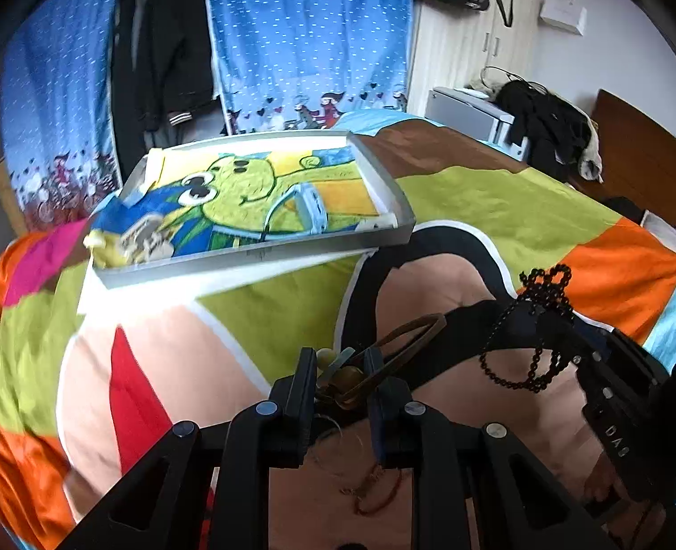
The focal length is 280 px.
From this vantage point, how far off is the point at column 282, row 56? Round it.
approx. 0.66m
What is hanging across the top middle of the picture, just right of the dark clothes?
A blue patterned curtain
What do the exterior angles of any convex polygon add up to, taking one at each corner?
They add up to 360 degrees.
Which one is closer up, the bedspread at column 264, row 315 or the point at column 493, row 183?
the bedspread at column 264, row 315
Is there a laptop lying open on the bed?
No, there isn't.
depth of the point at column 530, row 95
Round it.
approx. 0.61m
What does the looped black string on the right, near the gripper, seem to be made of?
It seems to be made of small round black beads strung together.
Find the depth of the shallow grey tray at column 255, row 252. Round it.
approx. 0.24m
